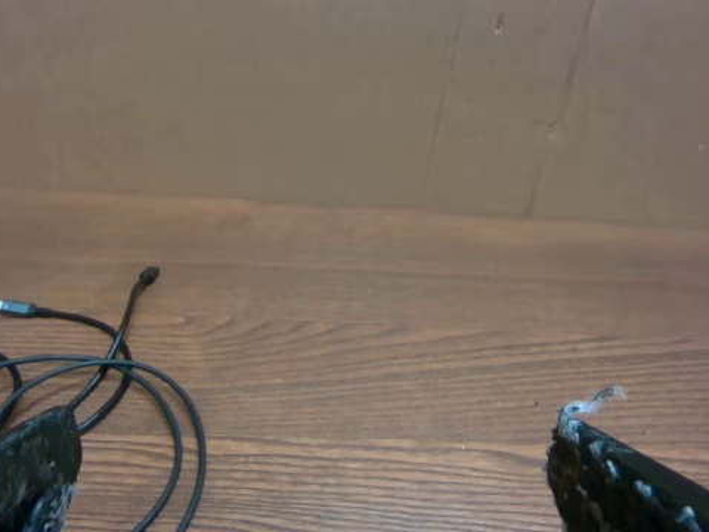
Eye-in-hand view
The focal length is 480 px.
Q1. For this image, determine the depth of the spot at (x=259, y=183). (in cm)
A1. 60.3 cm

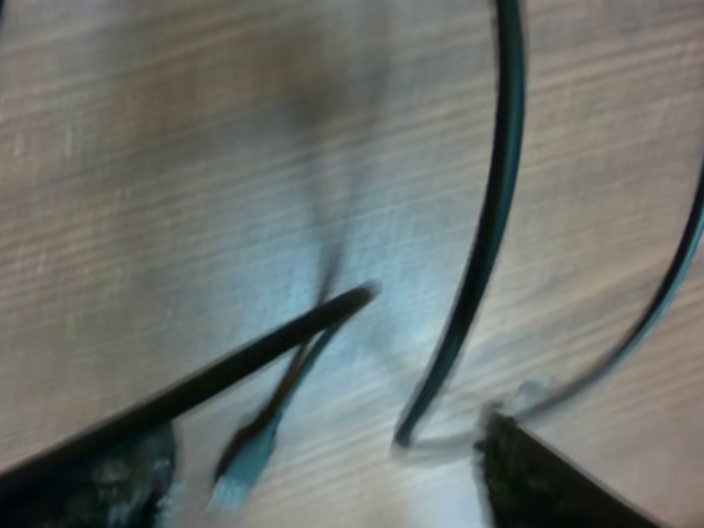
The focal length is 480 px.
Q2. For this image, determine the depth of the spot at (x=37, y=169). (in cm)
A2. 12.7 cm

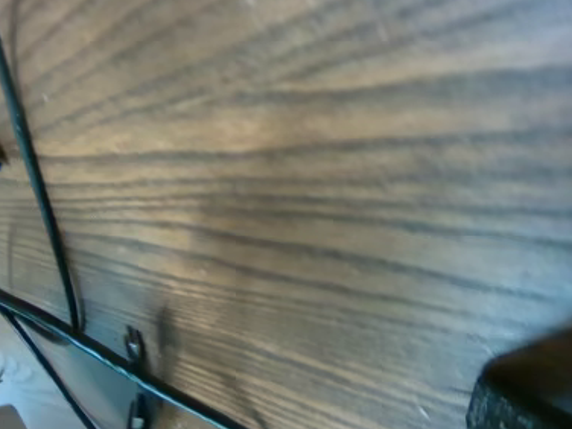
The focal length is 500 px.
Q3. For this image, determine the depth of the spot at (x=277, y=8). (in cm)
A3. 8.8 cm

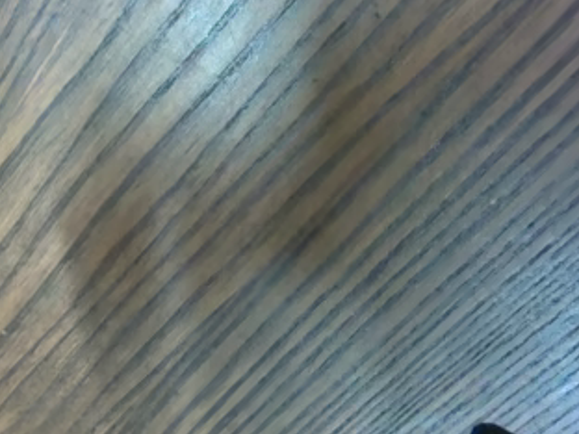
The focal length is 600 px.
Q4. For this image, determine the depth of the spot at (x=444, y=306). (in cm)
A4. 15.1 cm

